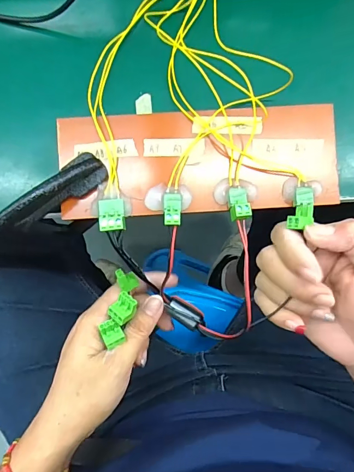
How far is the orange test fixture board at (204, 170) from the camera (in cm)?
26.6
